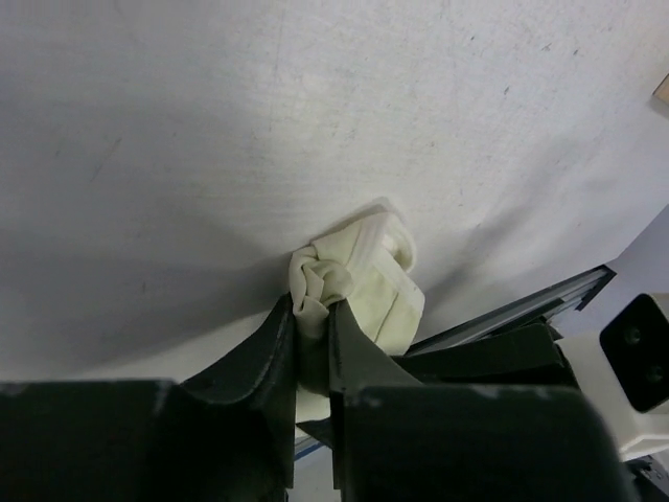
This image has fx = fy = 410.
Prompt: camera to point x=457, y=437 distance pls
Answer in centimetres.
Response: Point x=457, y=437 sits about 3.1 cm away.

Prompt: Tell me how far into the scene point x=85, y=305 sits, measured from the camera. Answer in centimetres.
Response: The camera is 10.2 cm from point x=85, y=305.

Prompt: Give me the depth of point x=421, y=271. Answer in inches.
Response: Roughly 8.5 in.

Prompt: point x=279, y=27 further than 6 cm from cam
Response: yes

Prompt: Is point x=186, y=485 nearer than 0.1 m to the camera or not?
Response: yes

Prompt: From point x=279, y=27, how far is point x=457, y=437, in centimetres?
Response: approx 8.4 cm

